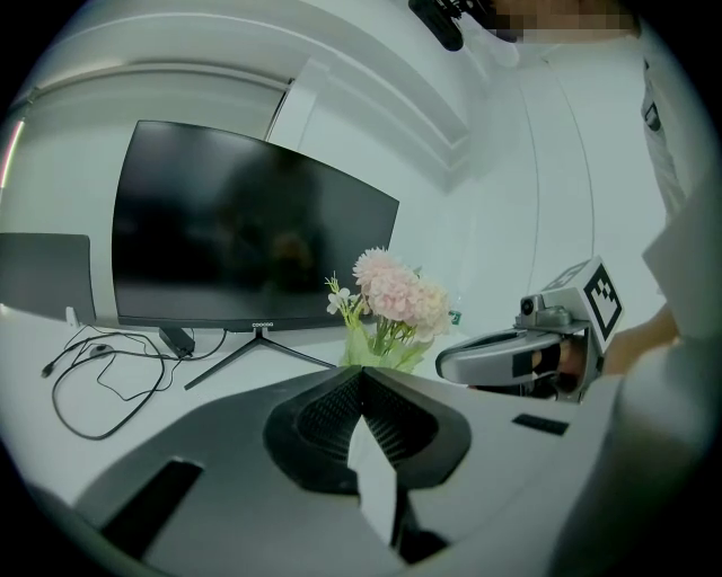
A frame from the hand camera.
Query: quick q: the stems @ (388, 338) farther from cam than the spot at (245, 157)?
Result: no
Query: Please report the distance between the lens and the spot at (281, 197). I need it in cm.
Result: Relative to the camera, the spot at (281, 197) sits at a depth of 27.7 centimeters.
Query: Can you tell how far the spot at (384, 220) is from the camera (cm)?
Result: Looking through the camera, the spot at (384, 220) is about 43.7 centimeters away.
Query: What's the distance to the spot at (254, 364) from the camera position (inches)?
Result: Measured from the camera, the spot at (254, 364) is 13.0 inches away.
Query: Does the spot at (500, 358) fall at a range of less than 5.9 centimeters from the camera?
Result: no
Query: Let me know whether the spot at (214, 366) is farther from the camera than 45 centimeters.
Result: no
